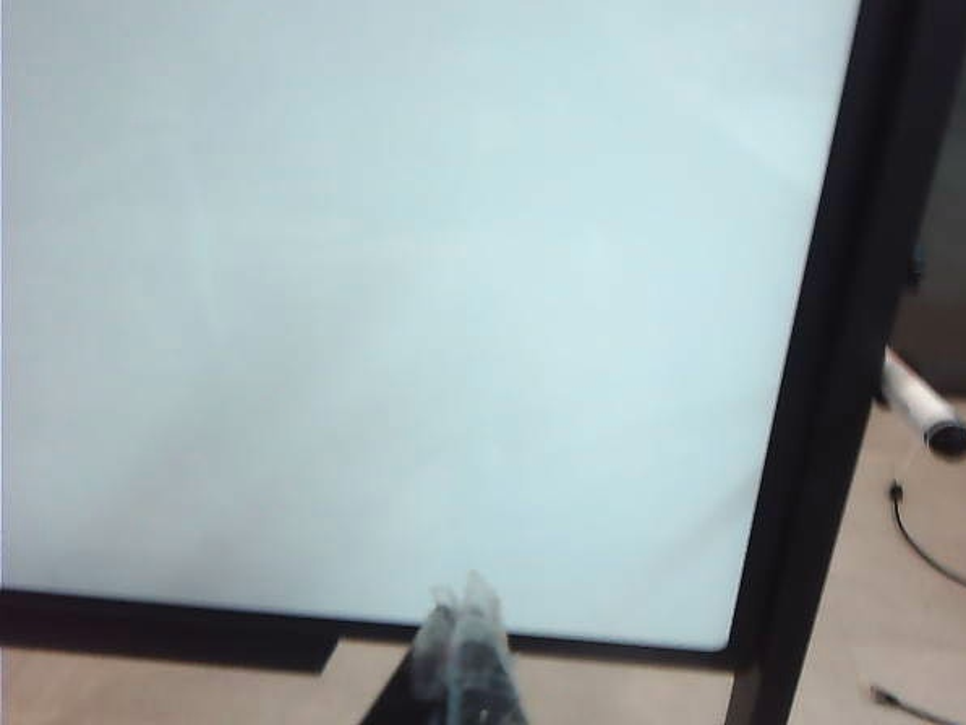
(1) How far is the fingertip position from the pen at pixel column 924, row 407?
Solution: Right now, the pen at pixel column 924, row 407 is 255 mm from the gripper tips.
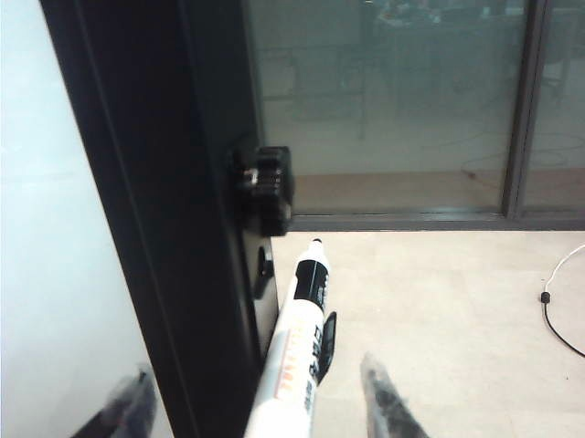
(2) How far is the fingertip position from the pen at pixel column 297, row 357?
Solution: Right now, the pen at pixel column 297, row 357 is 17 mm from the gripper tips.
